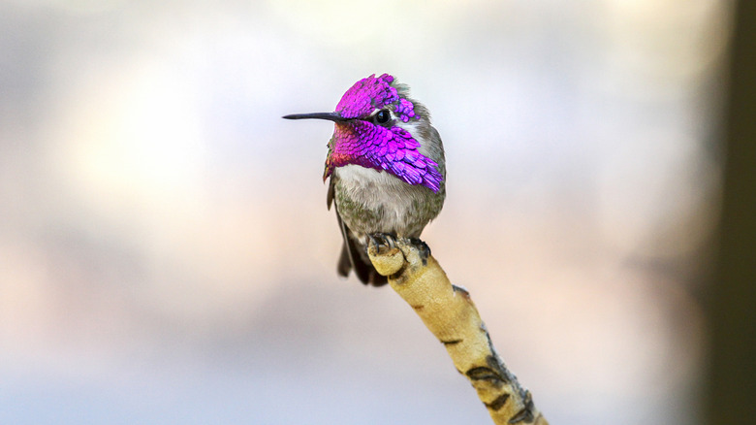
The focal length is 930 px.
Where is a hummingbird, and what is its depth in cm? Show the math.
Location: (380, 169)
Endpoints: (376, 285), (384, 74)
Size in pixels = sqrt((384 - 376)^2 + (285 - 74)^2) = 211 px
Actual size ≈ 5.9 cm
Distance = focal length * actual size / size in pixels = 930 * 5.9 / 211 = 26.0 cm
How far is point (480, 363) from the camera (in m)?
0.27
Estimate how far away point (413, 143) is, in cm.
25.3
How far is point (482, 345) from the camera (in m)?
0.27
